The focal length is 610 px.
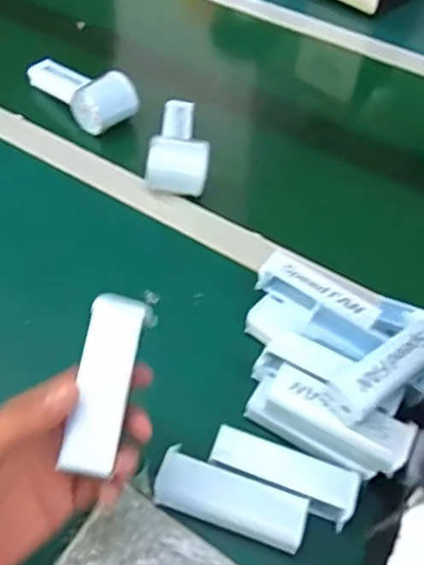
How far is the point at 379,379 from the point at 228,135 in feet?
5.14

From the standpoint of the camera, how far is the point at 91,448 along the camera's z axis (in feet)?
1.16

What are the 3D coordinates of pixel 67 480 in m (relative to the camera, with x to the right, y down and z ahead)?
(-0.088, 0.120, 0.375)

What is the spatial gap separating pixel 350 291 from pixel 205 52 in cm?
142.2

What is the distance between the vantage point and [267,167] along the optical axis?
153.8 centimetres

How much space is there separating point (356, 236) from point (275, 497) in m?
1.08

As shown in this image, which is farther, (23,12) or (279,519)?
(23,12)

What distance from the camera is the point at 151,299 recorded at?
21.72 inches

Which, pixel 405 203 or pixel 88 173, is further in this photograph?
pixel 405 203

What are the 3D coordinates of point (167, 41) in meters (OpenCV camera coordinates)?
(-0.131, -0.708, 1.745)

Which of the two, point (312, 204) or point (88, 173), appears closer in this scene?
point (88, 173)

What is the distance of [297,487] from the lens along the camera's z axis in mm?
430

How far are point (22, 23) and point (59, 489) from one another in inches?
62.11

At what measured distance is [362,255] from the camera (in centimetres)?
143.2

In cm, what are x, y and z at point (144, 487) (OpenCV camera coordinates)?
(-4.8, 14.5, 43.9)

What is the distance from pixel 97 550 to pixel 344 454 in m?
0.18

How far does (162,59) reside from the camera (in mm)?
1778

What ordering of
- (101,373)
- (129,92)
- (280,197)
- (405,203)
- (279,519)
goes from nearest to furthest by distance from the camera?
(101,373)
(279,519)
(129,92)
(405,203)
(280,197)

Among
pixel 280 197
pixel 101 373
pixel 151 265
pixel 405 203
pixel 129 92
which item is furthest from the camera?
pixel 280 197

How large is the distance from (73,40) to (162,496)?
160.4 centimetres

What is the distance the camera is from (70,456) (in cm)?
34.9

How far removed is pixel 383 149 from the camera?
132.9 centimetres

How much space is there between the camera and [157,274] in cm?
60.3
